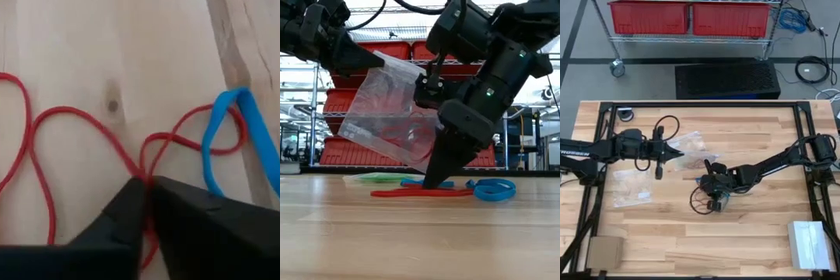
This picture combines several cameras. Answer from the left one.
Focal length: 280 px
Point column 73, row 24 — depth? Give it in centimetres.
Approximately 12.4 cm.
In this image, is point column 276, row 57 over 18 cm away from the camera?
No.
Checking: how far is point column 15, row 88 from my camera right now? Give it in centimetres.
Approximately 11.5 cm.
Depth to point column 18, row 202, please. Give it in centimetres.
Approximately 10.4 cm.
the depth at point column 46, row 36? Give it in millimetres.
Approximately 121 mm.
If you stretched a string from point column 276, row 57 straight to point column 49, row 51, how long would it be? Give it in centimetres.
Approximately 10.0 cm.
